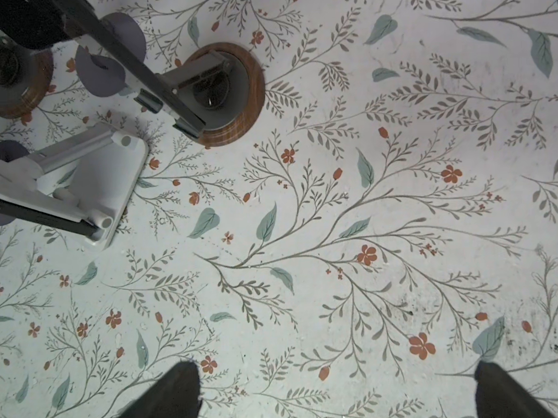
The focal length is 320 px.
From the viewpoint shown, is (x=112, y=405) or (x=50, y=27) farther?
(x=112, y=405)

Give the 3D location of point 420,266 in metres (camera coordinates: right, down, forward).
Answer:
(0.110, 0.042, 0.232)

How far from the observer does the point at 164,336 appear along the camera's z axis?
312 millimetres

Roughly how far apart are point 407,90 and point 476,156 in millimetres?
76

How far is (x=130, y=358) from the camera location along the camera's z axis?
0.32 m

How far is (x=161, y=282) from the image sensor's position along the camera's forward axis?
0.32 m

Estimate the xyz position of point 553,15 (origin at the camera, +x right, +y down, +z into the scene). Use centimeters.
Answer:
(21.5, -14.3, 21.1)

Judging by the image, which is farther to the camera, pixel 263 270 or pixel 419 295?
pixel 263 270

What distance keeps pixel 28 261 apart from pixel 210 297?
0.686 feet

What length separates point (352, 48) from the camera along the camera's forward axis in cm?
27.0

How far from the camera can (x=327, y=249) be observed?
0.859 feet

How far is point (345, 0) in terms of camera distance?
0.28m

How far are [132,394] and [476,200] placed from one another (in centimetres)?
33.6

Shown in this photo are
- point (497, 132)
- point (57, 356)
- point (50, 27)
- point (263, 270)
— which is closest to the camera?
point (497, 132)

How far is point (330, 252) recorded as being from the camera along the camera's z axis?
26.1cm

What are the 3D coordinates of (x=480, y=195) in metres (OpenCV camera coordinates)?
(0.155, -0.010, 0.221)

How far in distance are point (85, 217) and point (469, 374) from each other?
340 millimetres

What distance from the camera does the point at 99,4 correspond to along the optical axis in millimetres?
382

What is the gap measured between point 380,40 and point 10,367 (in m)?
0.46

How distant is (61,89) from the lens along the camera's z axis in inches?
15.27

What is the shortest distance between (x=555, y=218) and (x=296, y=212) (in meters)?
0.20

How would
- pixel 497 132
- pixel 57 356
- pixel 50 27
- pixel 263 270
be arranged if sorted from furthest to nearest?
1. pixel 57 356
2. pixel 50 27
3. pixel 263 270
4. pixel 497 132

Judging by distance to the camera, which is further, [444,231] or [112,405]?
[112,405]
